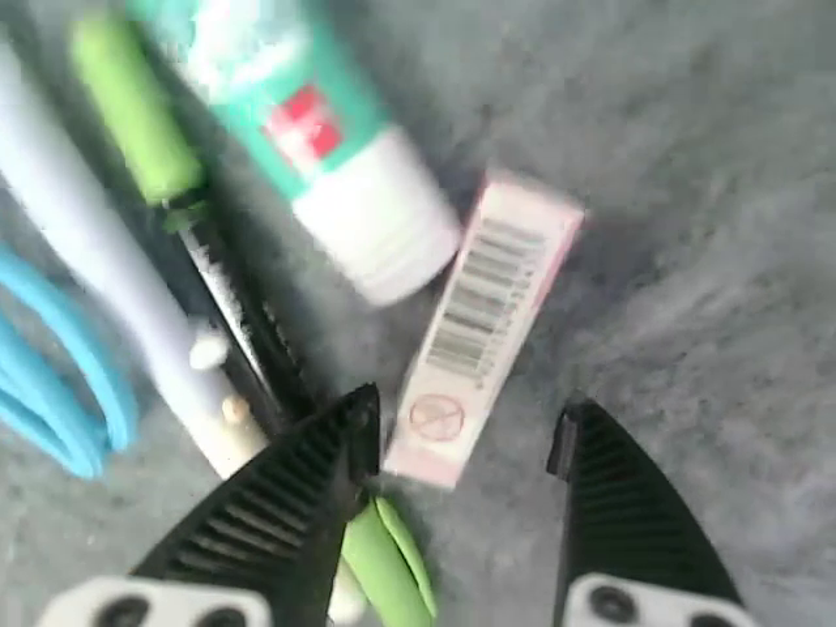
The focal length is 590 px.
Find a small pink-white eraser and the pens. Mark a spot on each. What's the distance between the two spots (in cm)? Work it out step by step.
Small pink-white eraser: pixel (487, 319), depth ~ 10.0 cm
Pens: pixel (235, 327), depth ~ 11.0 cm
Offset in the image plane ~ 4.6 cm
Depth offset = 11.0 - 10.0 = 1.0 cm
Distance = sqrt(offset in the image plane**2 + depth offset**2) = sqrt(4.6**2 + 1.0**2) = 4.7 cm
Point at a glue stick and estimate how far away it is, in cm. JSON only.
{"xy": [307, 124], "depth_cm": 8.4}
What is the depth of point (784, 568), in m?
0.143
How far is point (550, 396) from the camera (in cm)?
12.2
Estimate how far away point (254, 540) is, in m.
0.085
